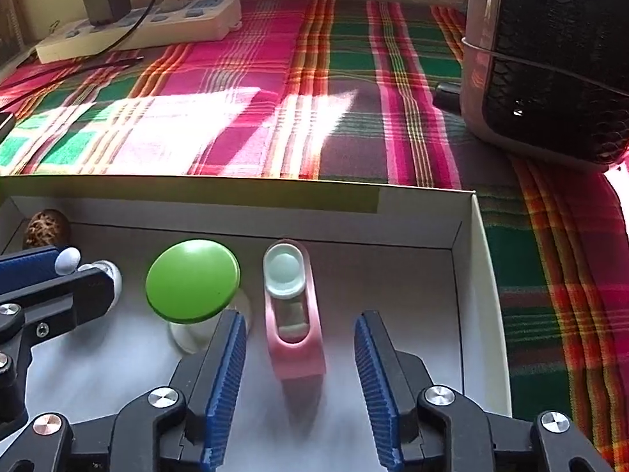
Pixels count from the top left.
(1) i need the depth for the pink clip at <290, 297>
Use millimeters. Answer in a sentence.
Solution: Measured from the camera, the pink clip at <290, 297> is 131 millimeters away.
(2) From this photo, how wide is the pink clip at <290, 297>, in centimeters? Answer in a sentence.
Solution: To fit around the pink clip at <290, 297>, the fingers should spread 1.7 centimeters.
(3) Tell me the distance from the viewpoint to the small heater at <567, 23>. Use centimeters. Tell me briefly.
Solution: The small heater at <567, 23> sits 13.9 centimeters from the camera.
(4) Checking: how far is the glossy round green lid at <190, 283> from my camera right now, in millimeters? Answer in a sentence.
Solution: Looking through the camera, the glossy round green lid at <190, 283> is about 127 millimeters away.
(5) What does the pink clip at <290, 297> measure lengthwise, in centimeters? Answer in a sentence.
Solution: In the real world, the longest dimension of the pink clip at <290, 297> is about 5.0 centimeters.
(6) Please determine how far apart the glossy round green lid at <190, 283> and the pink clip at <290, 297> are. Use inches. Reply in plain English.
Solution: Straight-line distance, the glossy round green lid at <190, 283> to the pink clip at <290, 297>: 1.3 inches.
